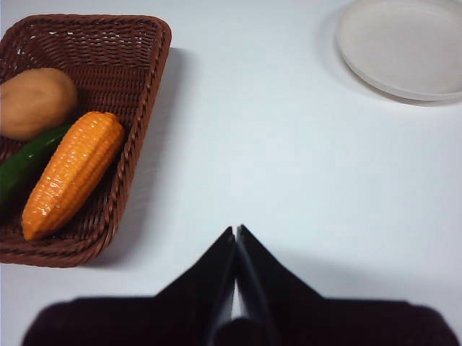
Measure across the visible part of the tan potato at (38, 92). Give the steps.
Real span: about 6.8 cm
Edge pixels: (38, 68), (38, 133)
Apparent span = 133 - 68 = 65 px
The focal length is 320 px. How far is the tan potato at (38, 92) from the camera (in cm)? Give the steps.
Depth = focal length * real span / apparent span = 320 * 6.8 / 65 = 33.5 cm
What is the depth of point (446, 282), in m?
0.286
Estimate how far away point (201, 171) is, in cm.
35.1
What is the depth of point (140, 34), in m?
0.381
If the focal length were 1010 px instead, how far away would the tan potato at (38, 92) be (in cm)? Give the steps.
Depth = focal length * real span / apparent span = 1010 * 6.8 / 65 = 105.7 cm
